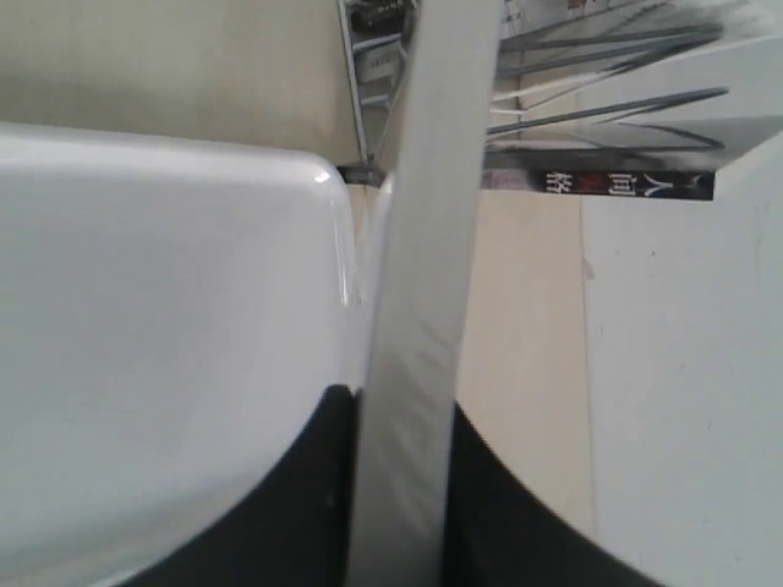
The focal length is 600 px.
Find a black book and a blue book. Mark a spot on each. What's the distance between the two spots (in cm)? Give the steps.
Black book: at (612, 184), depth ≈ 25.2 cm
Blue book: at (428, 245), depth ≈ 8.0 cm
Gap across the image ≈ 9.3 cm
Depth gap = 25.2 - 8.0 = 17.2 cm
Distance = sqrt(gap across the image^2 + depth gap^2) = sqrt(9.3^2 + 17.2^2) = 19.6 cm
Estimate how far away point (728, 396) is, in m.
0.494
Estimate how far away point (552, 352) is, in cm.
53.9
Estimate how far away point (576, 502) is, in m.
0.552
